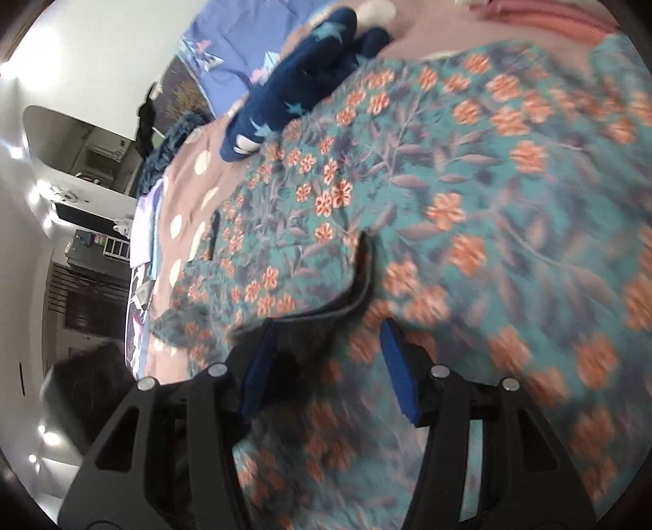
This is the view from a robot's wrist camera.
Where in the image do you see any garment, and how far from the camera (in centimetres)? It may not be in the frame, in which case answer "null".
(469, 204), 10.2 cm
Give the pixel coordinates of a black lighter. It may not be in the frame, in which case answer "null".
null
